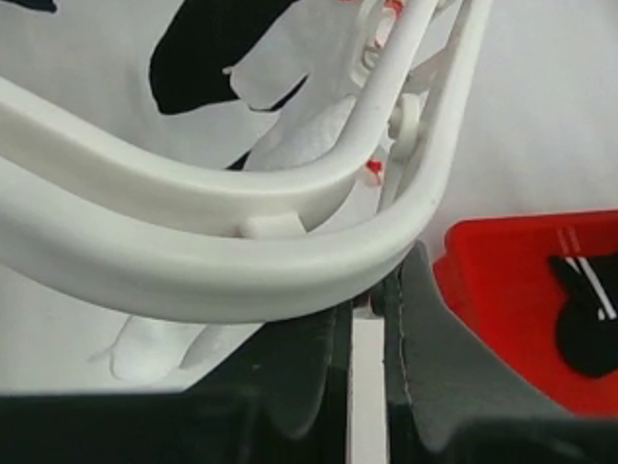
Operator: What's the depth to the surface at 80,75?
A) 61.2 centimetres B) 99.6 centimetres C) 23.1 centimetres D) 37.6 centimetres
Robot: A) 61.2 centimetres
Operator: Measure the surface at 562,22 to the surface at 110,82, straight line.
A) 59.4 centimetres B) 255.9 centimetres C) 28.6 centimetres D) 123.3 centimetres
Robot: A) 59.4 centimetres
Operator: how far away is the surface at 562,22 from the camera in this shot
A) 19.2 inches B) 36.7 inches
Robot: B) 36.7 inches
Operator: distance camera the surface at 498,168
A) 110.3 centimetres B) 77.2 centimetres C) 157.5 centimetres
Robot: B) 77.2 centimetres
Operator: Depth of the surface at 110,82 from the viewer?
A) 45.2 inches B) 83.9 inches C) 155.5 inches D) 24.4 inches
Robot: D) 24.4 inches
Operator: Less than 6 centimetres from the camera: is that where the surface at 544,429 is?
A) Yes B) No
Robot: A) Yes
